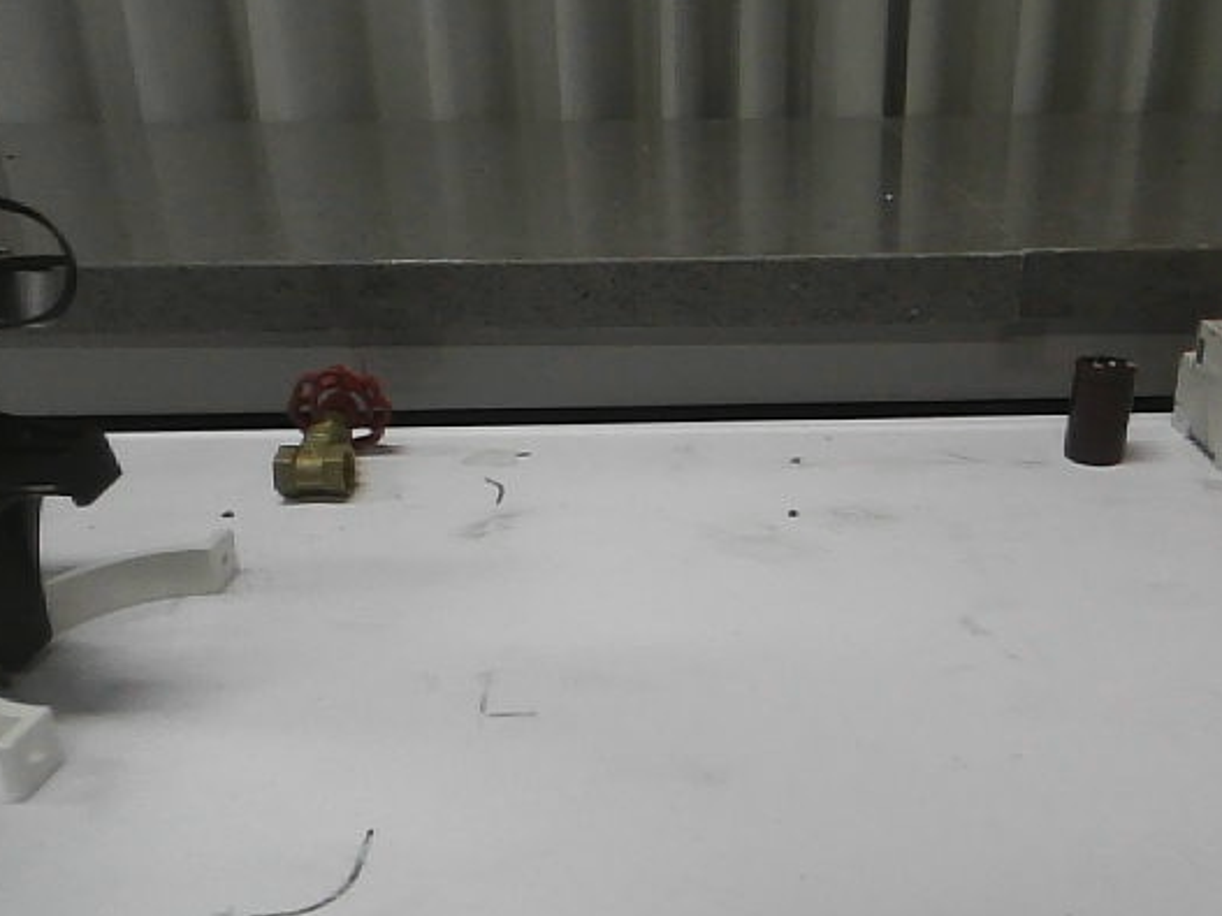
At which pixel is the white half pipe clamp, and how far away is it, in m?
(75, 597), 0.449 m
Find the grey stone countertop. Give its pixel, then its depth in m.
(177, 228), 1.263 m
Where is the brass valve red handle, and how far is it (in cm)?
(337, 409), 59.9 cm
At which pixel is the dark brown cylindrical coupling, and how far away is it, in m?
(1097, 427), 0.579 m
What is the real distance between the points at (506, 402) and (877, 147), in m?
0.715
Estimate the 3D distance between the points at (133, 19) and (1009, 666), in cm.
121.1
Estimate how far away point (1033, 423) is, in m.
0.642
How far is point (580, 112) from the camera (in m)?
1.207
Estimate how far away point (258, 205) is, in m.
1.327
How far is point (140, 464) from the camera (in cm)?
61.7
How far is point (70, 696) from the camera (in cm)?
41.5
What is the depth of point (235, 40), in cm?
125.6
